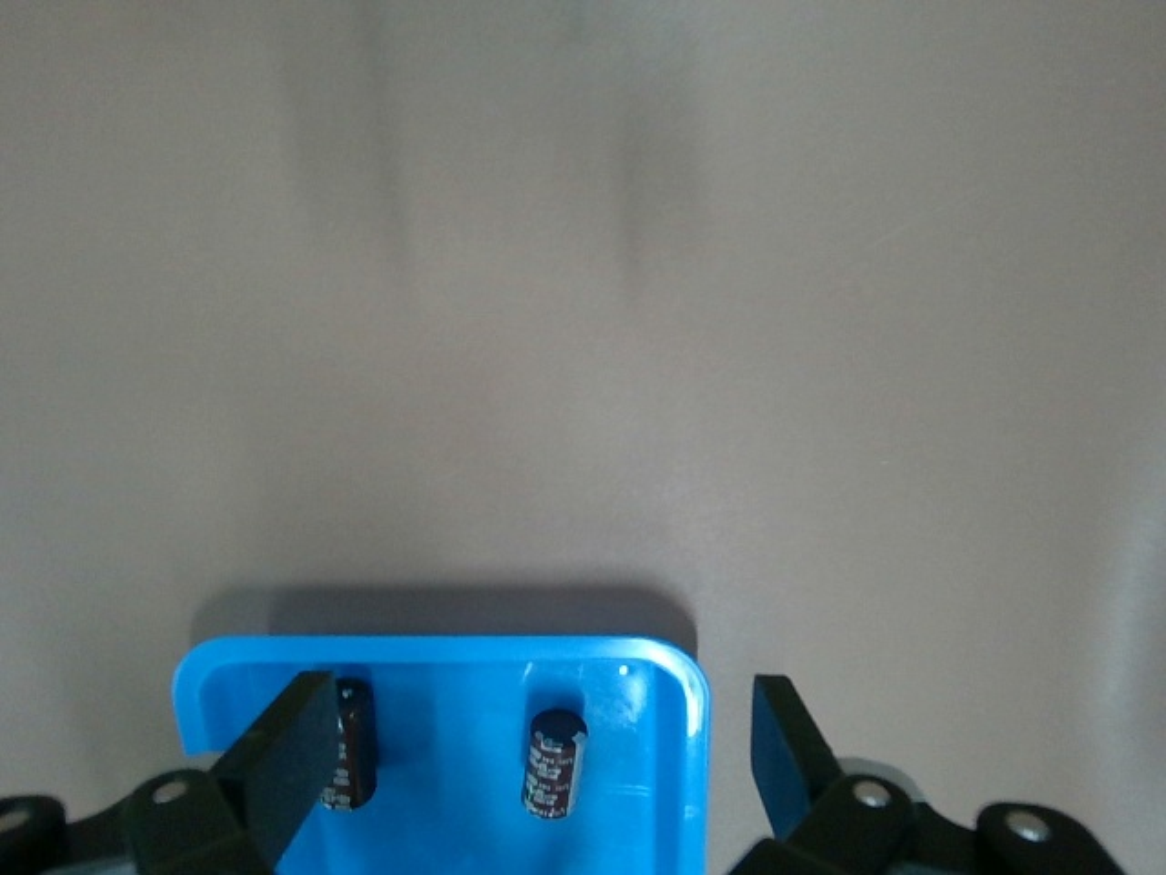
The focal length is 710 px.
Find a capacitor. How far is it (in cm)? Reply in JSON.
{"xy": [556, 730], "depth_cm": 35.9}
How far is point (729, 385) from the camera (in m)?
0.324
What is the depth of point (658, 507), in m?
0.342
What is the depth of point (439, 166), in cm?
29.9
